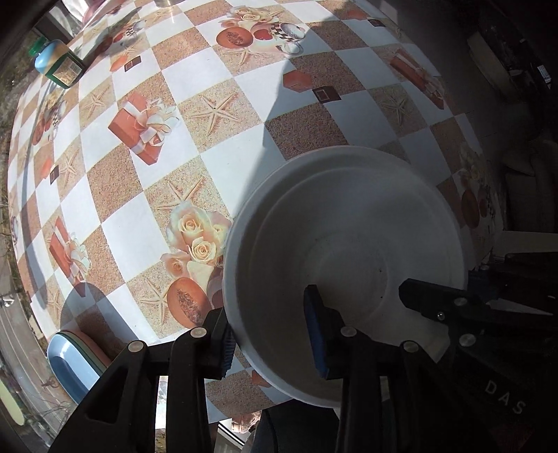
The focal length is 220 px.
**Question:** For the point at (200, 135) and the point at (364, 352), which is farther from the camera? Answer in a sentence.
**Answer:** My answer is the point at (200, 135).

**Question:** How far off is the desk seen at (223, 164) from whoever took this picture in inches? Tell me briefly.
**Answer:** Looks like 9.3 inches.

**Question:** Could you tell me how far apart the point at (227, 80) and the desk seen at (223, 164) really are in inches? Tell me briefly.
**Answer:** approx 5.0 inches

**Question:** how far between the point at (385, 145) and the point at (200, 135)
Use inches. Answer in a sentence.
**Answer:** The distance is about 9.7 inches.

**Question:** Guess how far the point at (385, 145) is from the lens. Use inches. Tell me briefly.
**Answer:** 9.8 inches.

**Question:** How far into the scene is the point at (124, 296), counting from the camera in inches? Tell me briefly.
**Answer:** About 9.0 inches from the camera.

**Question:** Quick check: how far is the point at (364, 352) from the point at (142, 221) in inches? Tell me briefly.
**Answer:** Just about 10.5 inches.

